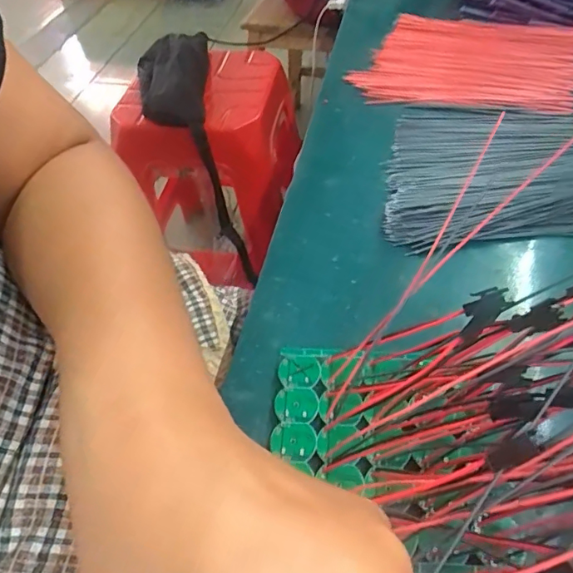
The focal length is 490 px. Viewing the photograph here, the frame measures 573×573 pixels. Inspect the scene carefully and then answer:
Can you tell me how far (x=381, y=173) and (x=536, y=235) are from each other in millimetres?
118

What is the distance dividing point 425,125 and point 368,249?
144mm

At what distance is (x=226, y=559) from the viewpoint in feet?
0.391

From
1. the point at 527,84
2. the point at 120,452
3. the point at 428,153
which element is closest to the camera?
the point at 120,452

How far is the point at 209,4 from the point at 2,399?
251.8 cm

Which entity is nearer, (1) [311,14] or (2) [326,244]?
(2) [326,244]

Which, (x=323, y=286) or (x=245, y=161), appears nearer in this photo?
(x=323, y=286)

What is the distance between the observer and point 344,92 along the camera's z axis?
0.439m

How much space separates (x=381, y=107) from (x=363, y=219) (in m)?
0.137

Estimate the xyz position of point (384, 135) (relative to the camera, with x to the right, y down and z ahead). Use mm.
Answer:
(80, -122, 390)

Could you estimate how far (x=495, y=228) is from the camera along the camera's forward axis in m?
0.310

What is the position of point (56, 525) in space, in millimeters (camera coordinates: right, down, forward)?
(-103, 107, 228)

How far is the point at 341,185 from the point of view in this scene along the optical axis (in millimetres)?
361

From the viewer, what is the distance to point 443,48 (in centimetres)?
45.6

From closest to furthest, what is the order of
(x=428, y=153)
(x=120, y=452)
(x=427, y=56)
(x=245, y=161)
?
(x=120, y=452)
(x=428, y=153)
(x=427, y=56)
(x=245, y=161)

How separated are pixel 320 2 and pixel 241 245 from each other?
1.821ft

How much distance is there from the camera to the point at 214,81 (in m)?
0.937

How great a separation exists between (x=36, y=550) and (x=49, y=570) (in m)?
0.011

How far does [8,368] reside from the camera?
0.774ft

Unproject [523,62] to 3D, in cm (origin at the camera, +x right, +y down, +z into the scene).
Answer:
(21.3, -20.1, 42.7)

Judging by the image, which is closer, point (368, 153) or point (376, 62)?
point (368, 153)

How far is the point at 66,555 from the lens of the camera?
228 mm

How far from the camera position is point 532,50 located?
0.431 meters
